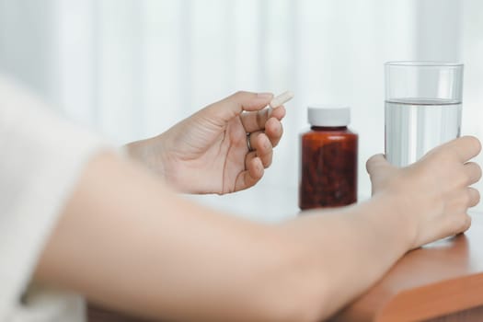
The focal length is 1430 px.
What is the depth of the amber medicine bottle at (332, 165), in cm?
132.1
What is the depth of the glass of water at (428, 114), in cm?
130.0
